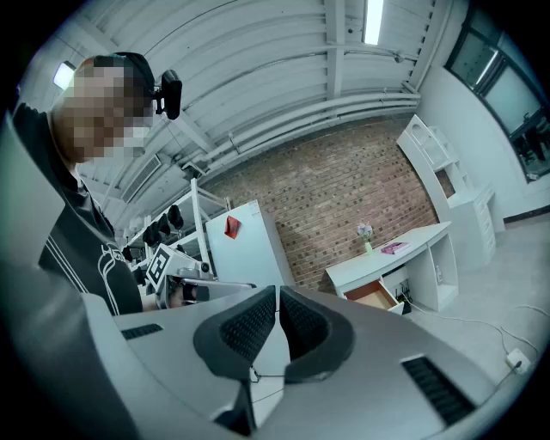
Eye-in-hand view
Prompt: Work out whether the drawer at (375, 296) or the surface at (261, 132) is the more distant one.
Response: The surface at (261, 132) is the farther one.

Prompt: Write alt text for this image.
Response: A fisheye view past a dark gripper shows a person in a cap on the left and white furniture along the walls of a room.

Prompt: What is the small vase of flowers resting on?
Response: The white desk

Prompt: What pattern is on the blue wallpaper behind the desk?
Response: It's not wallpaper; it's a brick wall.

